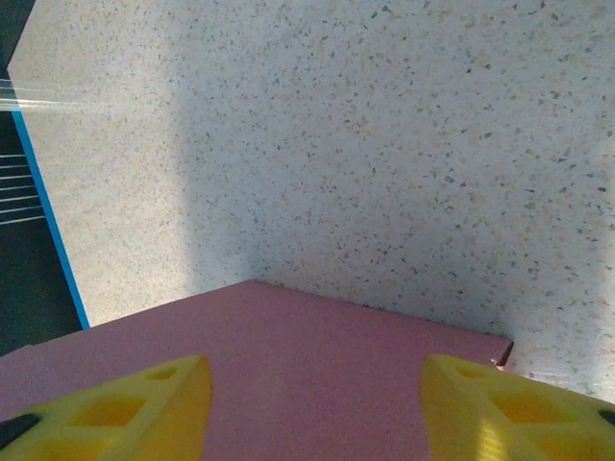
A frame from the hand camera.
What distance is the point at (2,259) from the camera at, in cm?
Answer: Depth: 59.5cm.
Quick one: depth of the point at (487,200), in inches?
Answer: About 7.4in from the camera.
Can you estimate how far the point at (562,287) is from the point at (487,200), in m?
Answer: 0.053m or so.
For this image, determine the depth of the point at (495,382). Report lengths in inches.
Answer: I'd say 2.9in.
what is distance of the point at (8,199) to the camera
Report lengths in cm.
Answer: Depth: 61.4cm.
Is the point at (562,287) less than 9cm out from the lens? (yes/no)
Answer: no
